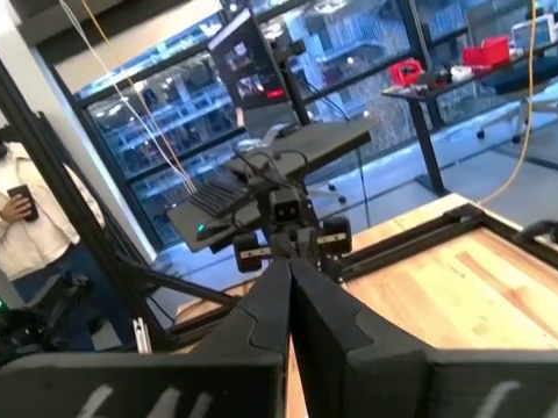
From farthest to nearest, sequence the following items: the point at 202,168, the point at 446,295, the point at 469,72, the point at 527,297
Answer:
the point at 202,168, the point at 469,72, the point at 446,295, the point at 527,297

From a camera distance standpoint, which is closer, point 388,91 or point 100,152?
point 388,91

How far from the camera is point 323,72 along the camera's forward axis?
12.762 ft

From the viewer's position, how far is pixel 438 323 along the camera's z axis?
61.7 cm

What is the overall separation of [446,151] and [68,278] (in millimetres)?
3599

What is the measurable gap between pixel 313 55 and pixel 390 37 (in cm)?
76.2

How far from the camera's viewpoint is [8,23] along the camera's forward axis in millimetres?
3091

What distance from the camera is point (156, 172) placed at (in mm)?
4034

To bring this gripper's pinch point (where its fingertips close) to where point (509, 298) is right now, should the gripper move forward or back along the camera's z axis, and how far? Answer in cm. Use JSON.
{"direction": "forward", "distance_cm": 49.8}

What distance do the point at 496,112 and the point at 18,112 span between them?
174.12 inches

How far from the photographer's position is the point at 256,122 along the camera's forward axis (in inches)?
75.76

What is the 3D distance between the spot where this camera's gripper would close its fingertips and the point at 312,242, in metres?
0.48

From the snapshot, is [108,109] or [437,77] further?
[108,109]

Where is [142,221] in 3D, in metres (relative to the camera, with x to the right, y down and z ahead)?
(-1.486, 0.132, 3.992)

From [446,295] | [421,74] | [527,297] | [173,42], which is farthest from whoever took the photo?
[173,42]

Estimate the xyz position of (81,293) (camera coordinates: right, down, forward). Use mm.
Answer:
(-537, 230, 987)

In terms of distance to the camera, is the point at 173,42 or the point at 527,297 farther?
the point at 173,42

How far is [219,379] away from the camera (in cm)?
3.5

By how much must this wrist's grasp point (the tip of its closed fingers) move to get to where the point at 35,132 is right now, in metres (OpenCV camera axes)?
(-0.441, -0.156, 0.534)

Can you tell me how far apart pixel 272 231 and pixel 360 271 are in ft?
0.94

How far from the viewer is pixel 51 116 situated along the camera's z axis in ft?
10.86

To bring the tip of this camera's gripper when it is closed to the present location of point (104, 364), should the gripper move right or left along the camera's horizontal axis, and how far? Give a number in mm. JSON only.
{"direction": "left", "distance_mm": 20}

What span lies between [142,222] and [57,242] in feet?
7.05

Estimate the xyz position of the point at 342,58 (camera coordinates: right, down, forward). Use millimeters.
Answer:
(634, -1525, 3846)

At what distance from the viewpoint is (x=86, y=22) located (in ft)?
11.35

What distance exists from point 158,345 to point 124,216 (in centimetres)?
314.0

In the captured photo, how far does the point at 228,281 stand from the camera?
9.663 ft
